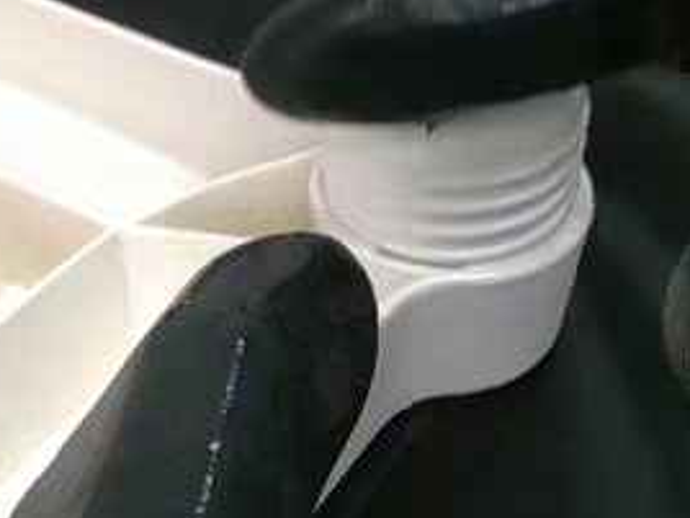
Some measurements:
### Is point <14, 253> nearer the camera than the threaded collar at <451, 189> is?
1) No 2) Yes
1) No

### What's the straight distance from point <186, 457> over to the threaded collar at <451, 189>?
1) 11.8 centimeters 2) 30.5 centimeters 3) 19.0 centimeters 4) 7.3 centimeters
1) 11.8 centimeters

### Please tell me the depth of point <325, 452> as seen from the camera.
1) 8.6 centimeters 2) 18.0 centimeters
1) 8.6 centimeters

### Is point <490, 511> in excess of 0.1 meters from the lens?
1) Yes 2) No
1) Yes

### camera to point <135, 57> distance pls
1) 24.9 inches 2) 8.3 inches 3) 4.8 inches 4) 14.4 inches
2) 8.3 inches

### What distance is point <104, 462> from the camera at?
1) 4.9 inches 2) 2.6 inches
2) 2.6 inches

